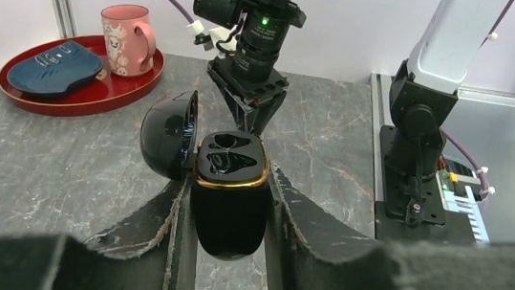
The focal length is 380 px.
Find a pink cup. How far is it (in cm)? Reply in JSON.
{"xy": [129, 33], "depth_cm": 67.1}
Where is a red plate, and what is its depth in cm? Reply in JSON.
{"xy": [110, 92], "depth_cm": 68.0}
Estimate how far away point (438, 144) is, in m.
0.460
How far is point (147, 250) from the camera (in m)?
0.067
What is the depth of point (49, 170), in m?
0.508
